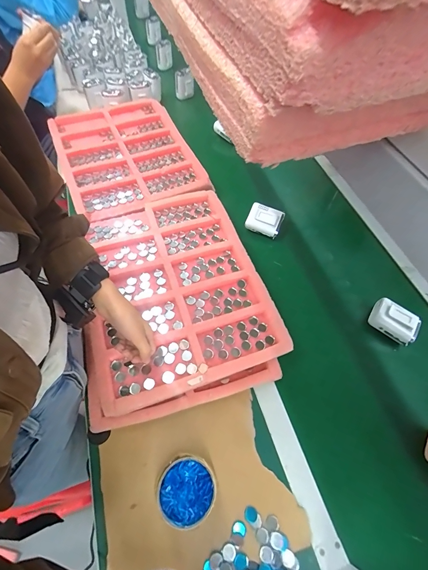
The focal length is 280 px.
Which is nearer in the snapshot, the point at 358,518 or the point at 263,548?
the point at 263,548

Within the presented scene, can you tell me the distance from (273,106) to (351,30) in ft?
0.100

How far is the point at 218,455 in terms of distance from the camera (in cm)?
46.1

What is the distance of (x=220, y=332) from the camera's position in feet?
1.705

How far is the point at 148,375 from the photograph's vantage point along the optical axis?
0.471 m

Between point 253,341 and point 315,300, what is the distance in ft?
0.711

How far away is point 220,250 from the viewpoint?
1.990 feet

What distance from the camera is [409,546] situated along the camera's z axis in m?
0.415

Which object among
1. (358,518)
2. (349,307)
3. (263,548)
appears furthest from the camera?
(349,307)

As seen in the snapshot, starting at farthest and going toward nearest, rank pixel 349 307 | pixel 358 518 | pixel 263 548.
pixel 349 307 > pixel 358 518 > pixel 263 548

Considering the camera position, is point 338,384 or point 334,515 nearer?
point 334,515

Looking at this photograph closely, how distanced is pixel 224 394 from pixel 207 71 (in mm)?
454

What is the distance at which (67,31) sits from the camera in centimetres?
119.2

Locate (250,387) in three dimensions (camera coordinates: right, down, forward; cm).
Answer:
(6.5, 18.3, 50.1)

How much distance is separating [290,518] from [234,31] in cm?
56.0

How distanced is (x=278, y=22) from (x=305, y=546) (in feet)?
1.892

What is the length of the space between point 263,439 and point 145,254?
419 millimetres

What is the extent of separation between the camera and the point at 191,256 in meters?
0.598

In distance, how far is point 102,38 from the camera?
3.641 ft

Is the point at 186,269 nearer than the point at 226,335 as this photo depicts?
No

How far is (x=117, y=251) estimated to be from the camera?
1.991ft

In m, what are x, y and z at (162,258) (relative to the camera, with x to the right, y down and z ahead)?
(-0.108, -0.055, 0.582)

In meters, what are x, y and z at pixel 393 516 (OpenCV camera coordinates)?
(0.282, 0.365, 0.439)
